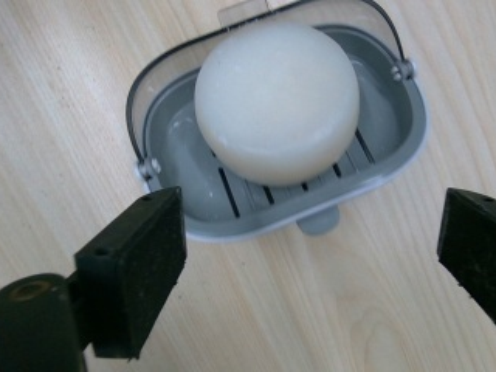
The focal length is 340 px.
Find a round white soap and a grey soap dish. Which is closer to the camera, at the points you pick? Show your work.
Round white soap: at (278, 99), depth ≈ 14.1 cm
Grey soap dish: at (400, 143), depth ≈ 16.8 cm
Depths: 14.1 < 16.8
Closer to the camera: round white soap
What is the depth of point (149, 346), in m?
0.203
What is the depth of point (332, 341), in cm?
21.7
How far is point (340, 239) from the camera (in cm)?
20.9
